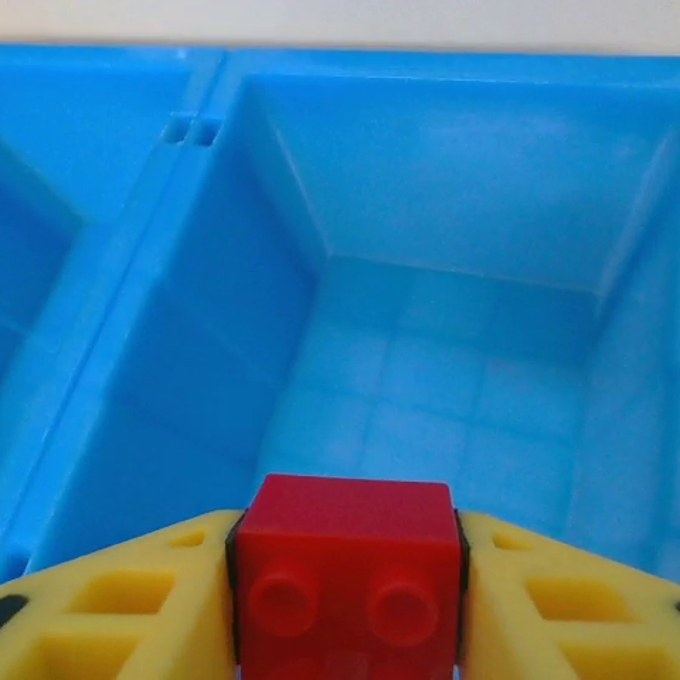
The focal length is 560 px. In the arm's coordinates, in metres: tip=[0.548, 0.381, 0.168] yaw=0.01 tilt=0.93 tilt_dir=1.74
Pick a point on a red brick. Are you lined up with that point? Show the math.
Red brick: at (344, 567)
Spot straight below the gripper: (348, 539)
Offset right in the image ≈ 0.003 m
Offset up in the image ≈ -0.006 m
Image right, in the arm's axes = (cos(yaw), sin(yaw)) = (cos(0.01), sin(0.01)) = (1.000, 0.010)
Image up, in the arm's axes = (-sin(yaw), cos(yaw)) = (-0.010, 1.000)
Move = offset right × image right + offset up × image up = 0.003 × (1.000, 0.010) + (-0.006) × (-0.010, 1.000) = (0.003, -0.006) m
New position = tip + move = (0.548, 0.381) + (0.003, -0.006) = (0.551, 0.375) m
Length of the move = √(0.003² + (-0.006)²) = 0.007 m
Lined up (within 0.02 m)? 0.007 < 0.02, so yes
